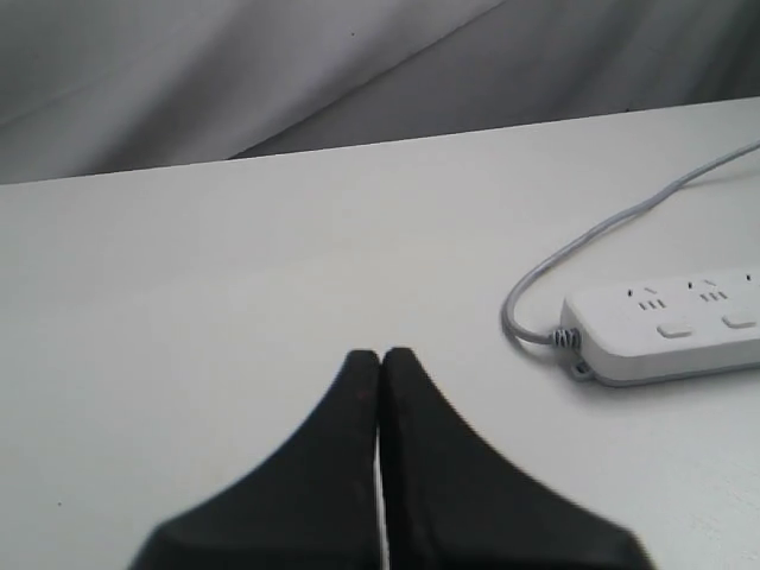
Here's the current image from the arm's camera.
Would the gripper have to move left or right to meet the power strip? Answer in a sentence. To center on the power strip, the arm must translate right.
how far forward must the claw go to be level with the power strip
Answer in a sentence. Projected onto the approach axis, the distance from the fingertips to the power strip comes to 215 mm.
